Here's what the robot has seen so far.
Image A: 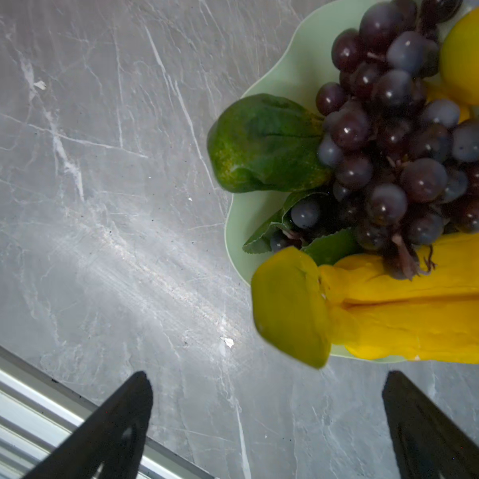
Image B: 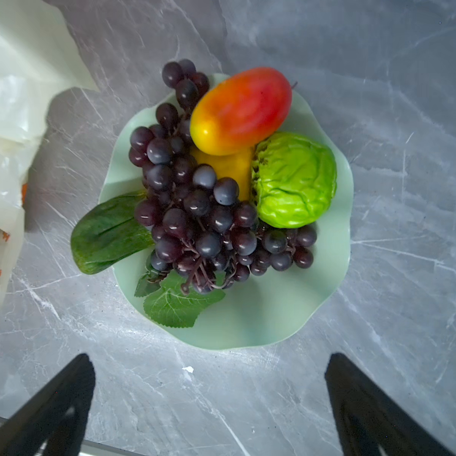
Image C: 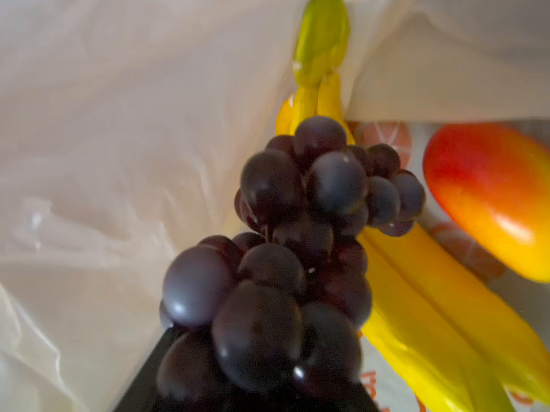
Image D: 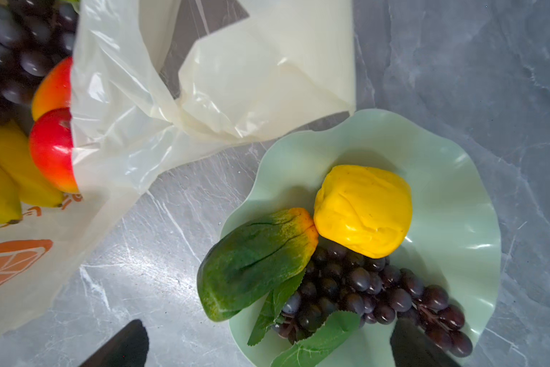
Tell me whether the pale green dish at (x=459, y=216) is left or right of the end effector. Hmm, right.
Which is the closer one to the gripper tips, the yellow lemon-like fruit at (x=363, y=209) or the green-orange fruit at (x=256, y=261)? the green-orange fruit
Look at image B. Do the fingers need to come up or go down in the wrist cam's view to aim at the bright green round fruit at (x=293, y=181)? Move the hand up.
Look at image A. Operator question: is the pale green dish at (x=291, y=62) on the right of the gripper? Yes.
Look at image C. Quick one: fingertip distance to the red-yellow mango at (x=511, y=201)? The gap is 0.130 m.
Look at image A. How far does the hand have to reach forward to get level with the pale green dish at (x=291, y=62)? 0.119 m ahead.
